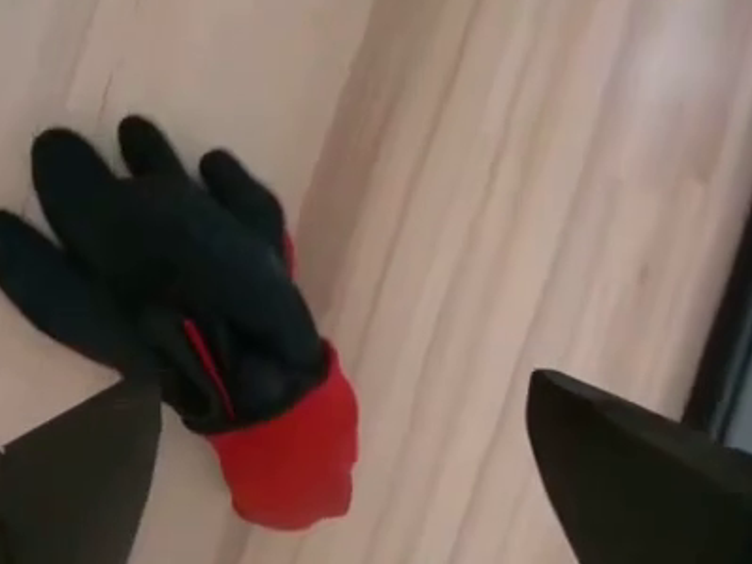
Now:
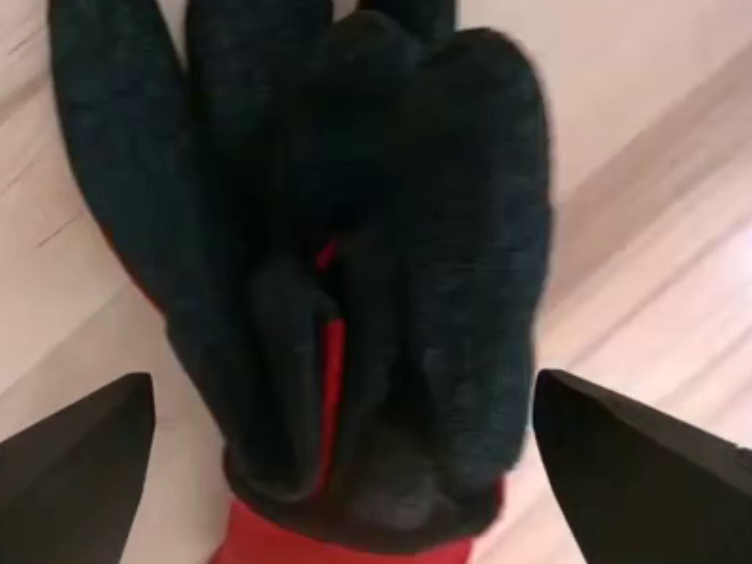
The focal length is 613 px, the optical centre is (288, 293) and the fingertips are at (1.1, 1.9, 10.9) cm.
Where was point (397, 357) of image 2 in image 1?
[225, 320]
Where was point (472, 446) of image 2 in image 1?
[286, 340]
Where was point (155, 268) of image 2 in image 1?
[97, 347]
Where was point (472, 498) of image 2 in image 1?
[306, 366]
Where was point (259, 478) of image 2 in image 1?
[197, 414]
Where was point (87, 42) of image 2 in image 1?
[5, 258]
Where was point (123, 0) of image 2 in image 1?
[10, 230]
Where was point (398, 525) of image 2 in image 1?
[270, 399]
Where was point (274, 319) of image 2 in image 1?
[160, 337]
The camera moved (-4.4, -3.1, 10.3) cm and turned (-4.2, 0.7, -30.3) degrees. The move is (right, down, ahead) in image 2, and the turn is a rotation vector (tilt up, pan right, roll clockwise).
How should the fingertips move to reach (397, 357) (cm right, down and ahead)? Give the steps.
Same point in image 1: (225, 320)
Lens distortion: small
Without the rotation = (225, 320) rotated by (4.2, -0.7, 30.3) degrees = (224, 240)
Parallax in x = 224 − 397 = -173 px
Pixels from centre = 224 − 288 = -64 px
Depth = (focal length × move right − pixels from centre × move ahead) / parallax = (613 × (-4.4) − (-64) × 10.3) / (-173) = (-2697.2 − (-659.2)) / (-173) = -2038 / (-173) = 11.8 cm
Right of the camera = (x − centre x) × depth / focal length = (397 − 288) × 11.8 / 613 = 2.1 cm
Down from the camera = (y − centre y) × depth / focal length = (357 − 293) × 11.8 / 613 = 1.2 cm
From the fingertips = (right, down, depth) − fingertips = (2.1, 1.2, 11.8) − (1.1, 1.9, 10.9) = (1.0, -0.7, 0.9) cm
Between the fingers? maybe
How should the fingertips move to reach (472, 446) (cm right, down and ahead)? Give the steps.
Same point in image 1: (286, 340)
Lens distortion: small
Without the rotation = (286, 340) rotated by (4.2, -0.7, 30.3) degrees = (267, 288)
Parallax in x = 267 − 472 = -205 px
Pixels from centre = 267 − 288 = -21 px
Depth = (focal length × move right − pixels from centre × move ahead) / parallax = (613 × (-4.4) − (-21) × 10.3) / (-205) = (-2697.2 − (-216.3)) / (-205) = -2480.9 / (-205) = 12.1 cm
Right of the camera = (x − centre x) × depth / focal length = (472 − 288) × 12.1 / 613 = 3.6 cm
Down from the camera = (y − centre y) × depth / focal length = (446 − 293) × 12.1 / 613 = 3.0 cm
From the fingertips = (right, down, depth) − fingertips = (3.6, 3.0, 12.1) − (1.1, 1.9, 10.9) = (2.5, 1.1, 1.2) cm
Between the fingers? maybe
